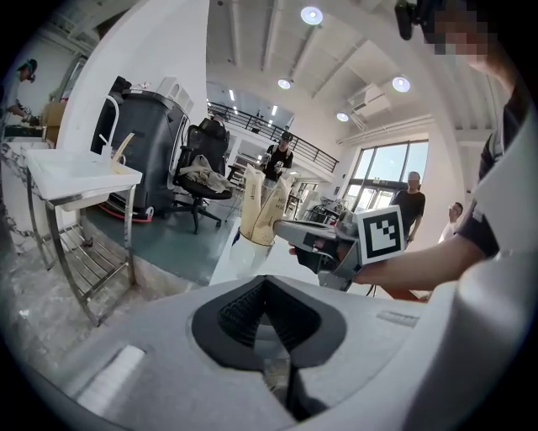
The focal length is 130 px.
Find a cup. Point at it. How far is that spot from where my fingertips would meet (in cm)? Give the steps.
Where the fingertips would meet: pixel (274, 271), depth ≈ 11.0 cm
Cup: pixel (247, 255), depth ≈ 21.5 cm
Forward = object depth - fingertip depth = 21.5 - 11.0 = 10.5 cm
Right of the fingertips ≈ -4.0 cm
Down from the fingertips ≈ 2.1 cm
Distance = sqrt(forward^2 + right^2 + down^2) = sqrt(10.5^2 + (-4.0)^2 + 2.1^2) = 11.4 cm
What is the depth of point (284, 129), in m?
5.699
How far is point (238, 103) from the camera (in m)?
5.196
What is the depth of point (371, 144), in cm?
423.8
